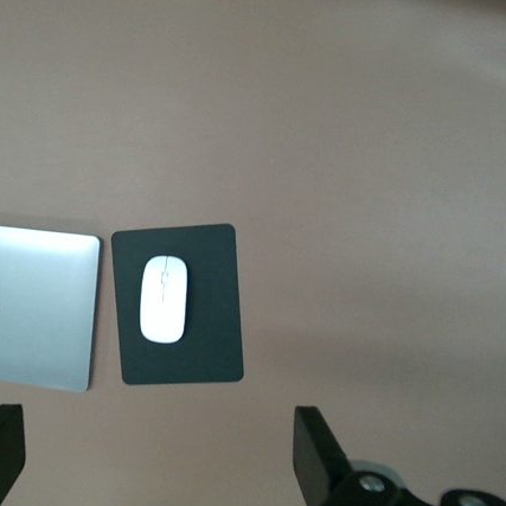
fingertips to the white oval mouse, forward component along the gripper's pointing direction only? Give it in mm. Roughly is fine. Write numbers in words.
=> four hundred twenty-five millimetres
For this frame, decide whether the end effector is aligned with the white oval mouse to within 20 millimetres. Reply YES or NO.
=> NO
